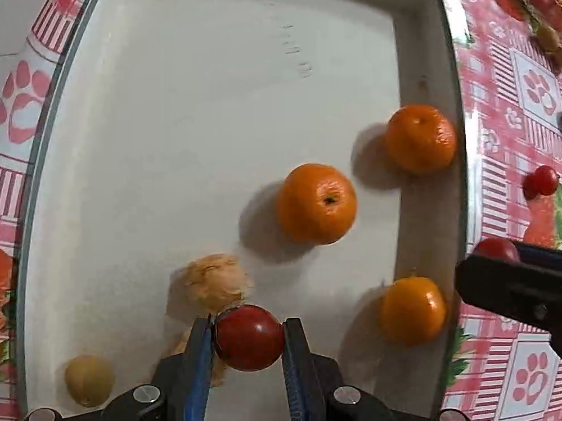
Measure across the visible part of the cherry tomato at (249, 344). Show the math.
Actual size: about 2.3 cm
Edges: (249, 304), (249, 370)
Size in the image = 370 - 304 = 66 px
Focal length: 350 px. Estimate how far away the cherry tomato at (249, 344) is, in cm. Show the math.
Depth = focal length * actual size / size in the image = 350 * 2.3 / 66 = 12.2 cm
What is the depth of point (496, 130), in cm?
19.6
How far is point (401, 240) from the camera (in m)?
0.181
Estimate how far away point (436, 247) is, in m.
0.171
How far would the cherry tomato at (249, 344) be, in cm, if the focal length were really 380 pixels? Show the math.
Depth = focal length * actual size / size in the image = 380 * 2.3 / 66 = 13.2 cm
